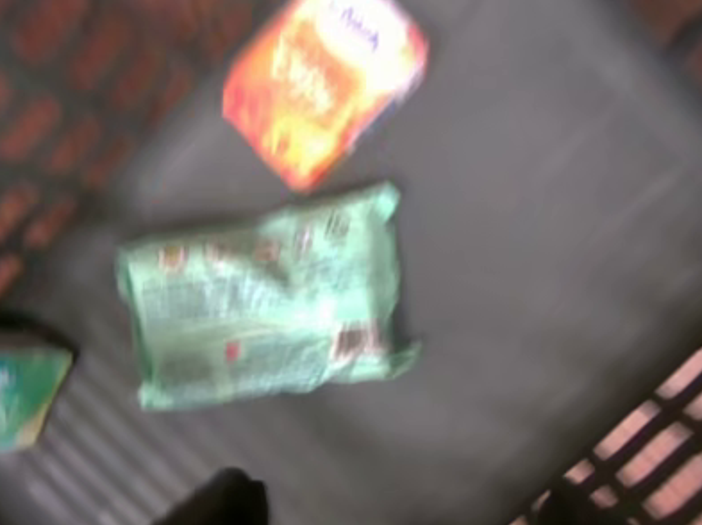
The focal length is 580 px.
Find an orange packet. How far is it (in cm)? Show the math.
Location: (333, 63)
Edges: (269, 22), (371, 122)
Span in pixels = sqrt((371 - 269)^2 + (122 - 22)^2) = 143 px
Actual span: about 5.7 cm
Depth = focal length * actual span / span in pixels = 580 * 5.7 / 143 = 23.1 cm
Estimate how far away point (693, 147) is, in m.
0.26
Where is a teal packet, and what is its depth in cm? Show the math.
Location: (261, 299)
Edges: (133, 322), (399, 278)
Span in pixels = sqrt((399 - 133)^2 + (322 - 278)^2) = 270 px
Actual span: about 11.3 cm
Depth = focal length * actual span / span in pixels = 580 * 11.3 / 270 = 24.3 cm
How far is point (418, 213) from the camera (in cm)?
26.3
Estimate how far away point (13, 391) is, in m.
0.24
